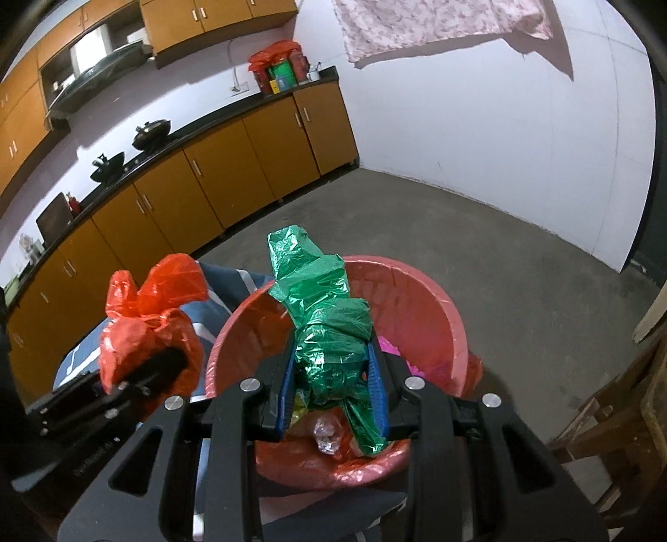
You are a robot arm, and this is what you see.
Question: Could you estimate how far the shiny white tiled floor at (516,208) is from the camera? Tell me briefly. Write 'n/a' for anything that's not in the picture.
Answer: n/a

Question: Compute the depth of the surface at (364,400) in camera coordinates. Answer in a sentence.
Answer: In camera coordinates, the surface at (364,400) has a depth of 10.1 centimeters.

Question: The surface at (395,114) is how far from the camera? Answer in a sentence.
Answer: The range from the camera to the surface at (395,114) is 128.5 centimeters.

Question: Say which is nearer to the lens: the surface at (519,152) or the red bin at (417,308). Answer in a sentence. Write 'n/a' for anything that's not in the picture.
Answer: Of the surface at (519,152) and the red bin at (417,308), the one in front from the camera's view is the red bin at (417,308).

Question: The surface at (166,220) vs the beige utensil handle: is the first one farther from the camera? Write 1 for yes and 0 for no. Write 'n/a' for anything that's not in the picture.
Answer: n/a

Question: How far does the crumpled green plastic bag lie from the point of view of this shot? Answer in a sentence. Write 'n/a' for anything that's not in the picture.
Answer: From the viewpoint of this photo, the crumpled green plastic bag is 10.6 centimeters away.

